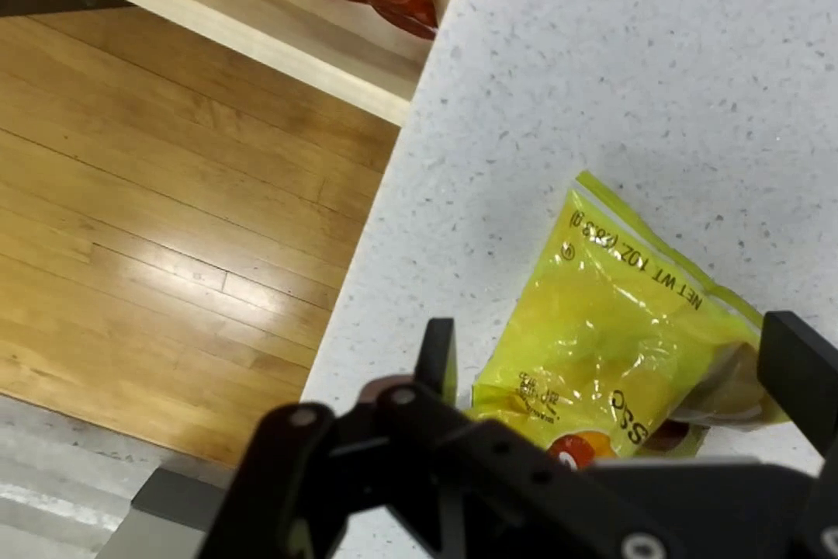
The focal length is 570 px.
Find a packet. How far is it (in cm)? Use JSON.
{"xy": [625, 332], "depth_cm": 19.0}
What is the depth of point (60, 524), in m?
1.72
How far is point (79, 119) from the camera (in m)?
1.20
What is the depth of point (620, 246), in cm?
18.7
